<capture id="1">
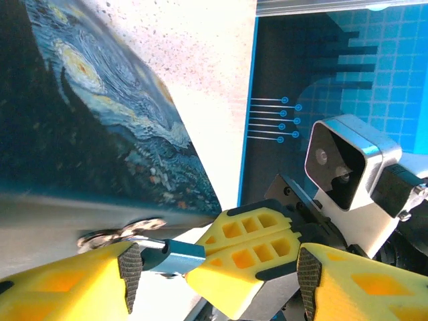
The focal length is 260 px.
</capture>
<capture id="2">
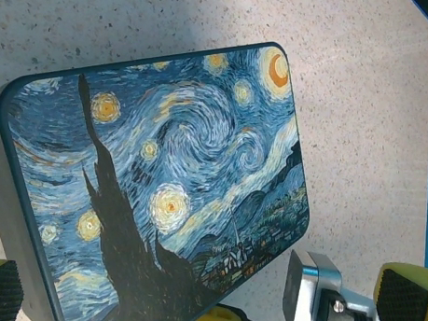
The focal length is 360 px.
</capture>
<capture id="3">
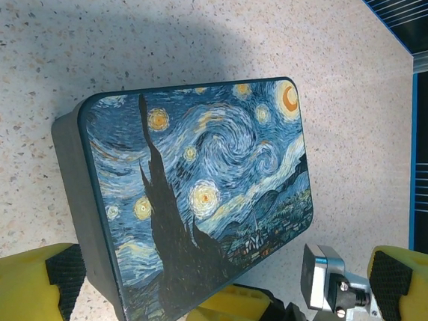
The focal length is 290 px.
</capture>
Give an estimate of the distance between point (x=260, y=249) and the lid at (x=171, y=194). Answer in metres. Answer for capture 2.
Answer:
Around 0.08 metres
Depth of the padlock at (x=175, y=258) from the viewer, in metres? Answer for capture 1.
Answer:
Around 0.13 metres
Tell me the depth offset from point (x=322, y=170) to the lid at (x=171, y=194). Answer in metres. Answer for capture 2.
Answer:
Around -0.24 metres
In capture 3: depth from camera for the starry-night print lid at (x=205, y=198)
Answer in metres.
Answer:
Around 0.18 metres
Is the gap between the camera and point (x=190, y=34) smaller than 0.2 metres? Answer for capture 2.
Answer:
Nope
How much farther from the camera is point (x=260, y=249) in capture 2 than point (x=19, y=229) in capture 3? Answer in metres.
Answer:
0.04 metres
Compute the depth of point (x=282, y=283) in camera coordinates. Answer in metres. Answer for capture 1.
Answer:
Around 0.14 metres
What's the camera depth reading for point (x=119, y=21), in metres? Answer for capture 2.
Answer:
Around 0.23 metres
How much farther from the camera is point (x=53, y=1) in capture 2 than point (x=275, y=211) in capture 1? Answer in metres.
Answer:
0.03 metres
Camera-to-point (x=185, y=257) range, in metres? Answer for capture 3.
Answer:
Around 0.17 metres
